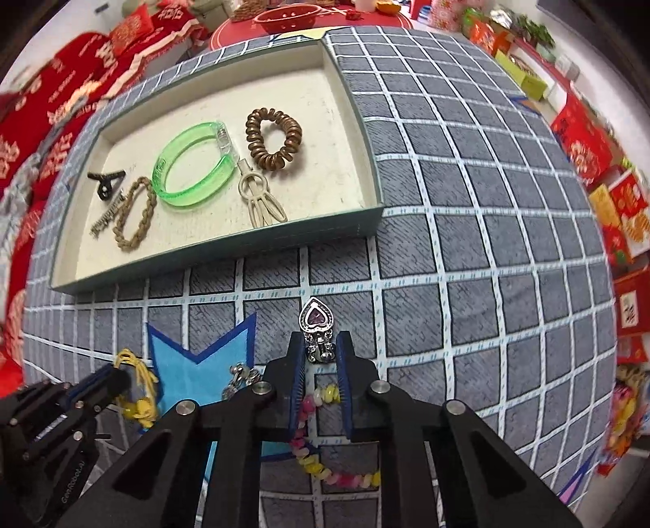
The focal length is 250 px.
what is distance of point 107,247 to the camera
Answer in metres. roughly 0.164 metres
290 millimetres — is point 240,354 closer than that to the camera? yes
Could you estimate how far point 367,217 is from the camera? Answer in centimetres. roughly 12.0 centimetres
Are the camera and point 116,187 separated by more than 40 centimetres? no
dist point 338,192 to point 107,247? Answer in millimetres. roughly 204 millimetres
